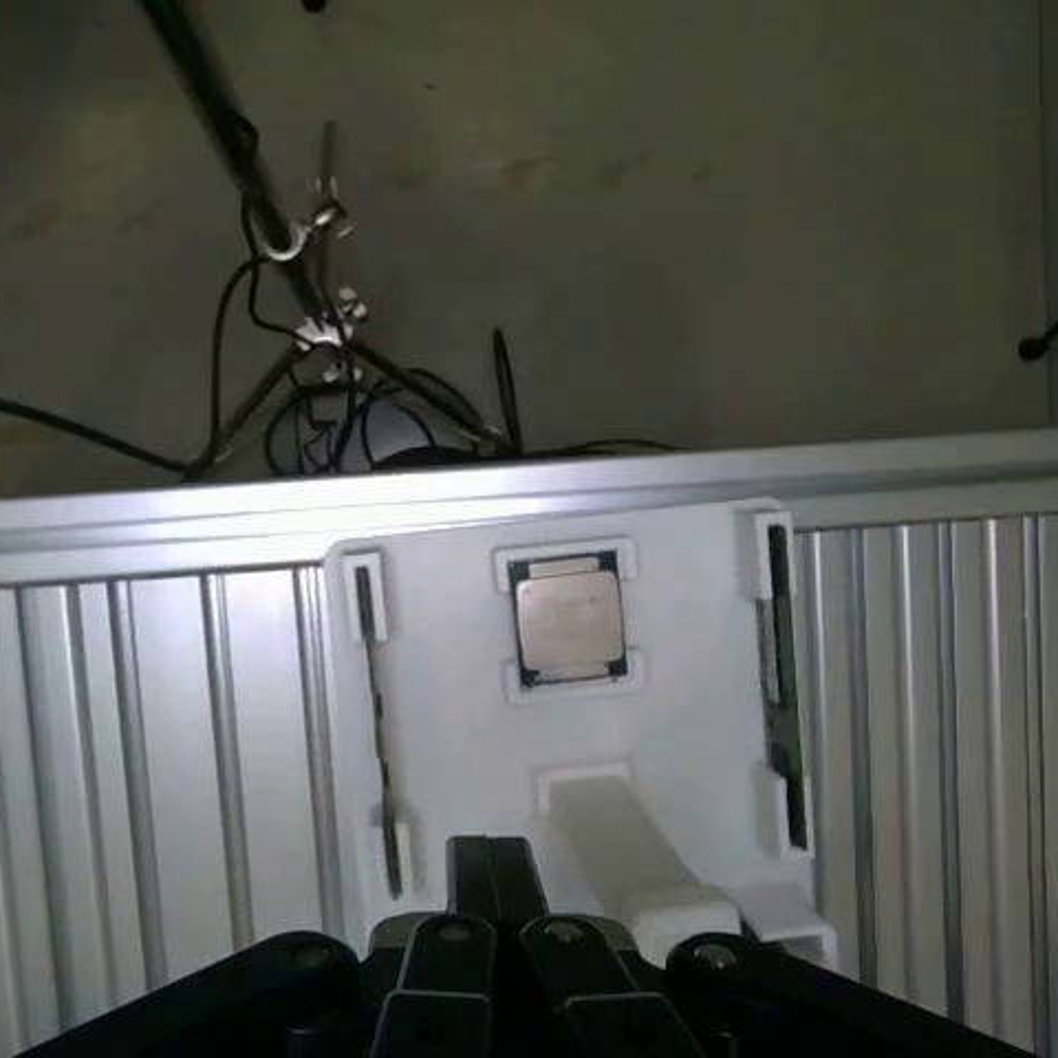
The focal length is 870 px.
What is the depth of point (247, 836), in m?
0.372
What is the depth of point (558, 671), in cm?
35.3
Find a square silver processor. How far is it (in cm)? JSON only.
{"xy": [567, 600], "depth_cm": 35.0}
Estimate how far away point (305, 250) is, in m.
0.542
